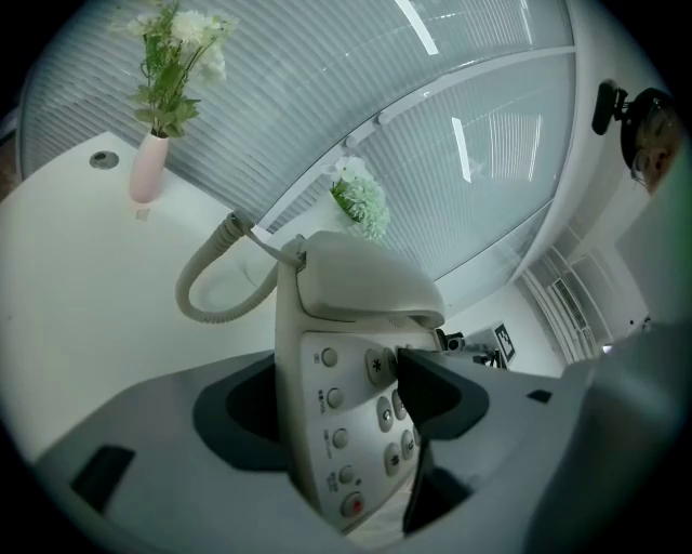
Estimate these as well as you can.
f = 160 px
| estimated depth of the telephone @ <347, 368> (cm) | 7 |
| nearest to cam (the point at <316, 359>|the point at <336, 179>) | point at <316, 359> |
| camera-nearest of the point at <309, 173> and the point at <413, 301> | point at <413, 301> |
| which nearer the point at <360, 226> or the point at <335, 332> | point at <335, 332> |
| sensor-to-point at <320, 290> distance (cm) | 6 |
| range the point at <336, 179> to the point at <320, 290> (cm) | 19 |
